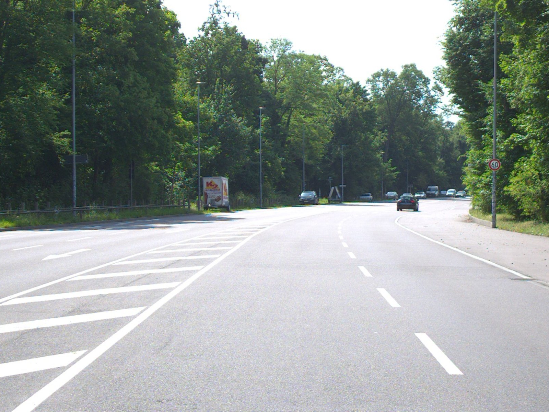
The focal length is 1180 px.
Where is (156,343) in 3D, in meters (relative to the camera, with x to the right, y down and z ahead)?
(-1.17, 1.35, 11.68)

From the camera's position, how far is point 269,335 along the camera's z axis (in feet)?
41.0

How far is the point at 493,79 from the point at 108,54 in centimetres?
2515

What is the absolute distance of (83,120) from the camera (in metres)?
65.6

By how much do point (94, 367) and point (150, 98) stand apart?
59.6 m

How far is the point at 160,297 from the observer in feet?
54.1

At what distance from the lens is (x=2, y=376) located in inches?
372

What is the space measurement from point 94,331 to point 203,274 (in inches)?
338

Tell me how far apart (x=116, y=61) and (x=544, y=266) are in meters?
47.7

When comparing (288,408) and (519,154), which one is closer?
(288,408)

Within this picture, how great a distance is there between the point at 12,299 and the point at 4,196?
4140 cm

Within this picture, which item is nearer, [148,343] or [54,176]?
[148,343]

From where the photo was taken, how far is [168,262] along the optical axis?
24.3 meters

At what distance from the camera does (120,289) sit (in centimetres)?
1748

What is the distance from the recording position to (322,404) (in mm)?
8528

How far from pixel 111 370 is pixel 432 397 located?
2.77 meters

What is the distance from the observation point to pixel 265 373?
9951 mm

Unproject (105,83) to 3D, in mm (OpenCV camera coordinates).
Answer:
(-9899, -7140, 68998)

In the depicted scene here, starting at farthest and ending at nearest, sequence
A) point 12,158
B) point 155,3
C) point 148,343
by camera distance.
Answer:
1. point 155,3
2. point 12,158
3. point 148,343

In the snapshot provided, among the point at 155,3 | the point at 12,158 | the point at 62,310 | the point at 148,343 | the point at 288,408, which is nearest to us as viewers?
the point at 288,408

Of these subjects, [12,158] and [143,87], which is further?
[143,87]

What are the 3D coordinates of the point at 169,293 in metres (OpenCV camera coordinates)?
(-1.53, 1.26, 17.12)

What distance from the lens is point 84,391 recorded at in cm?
883
